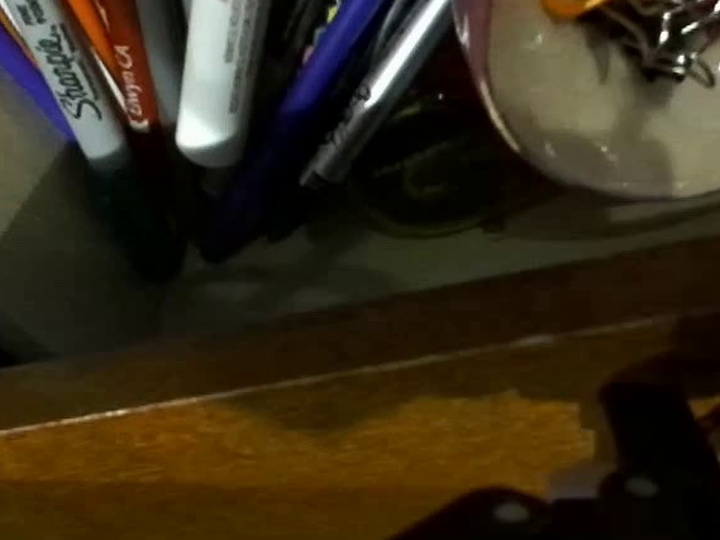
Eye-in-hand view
Report the depth value at the surface at 700,154. In inches, please.
8.3
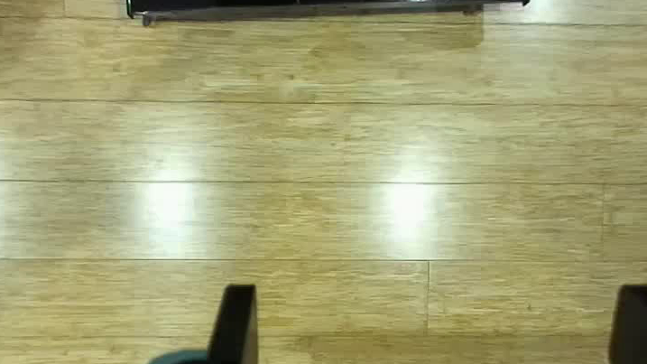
Report the depth value at the wooden floor at 309,145. In inches, please.
13.9
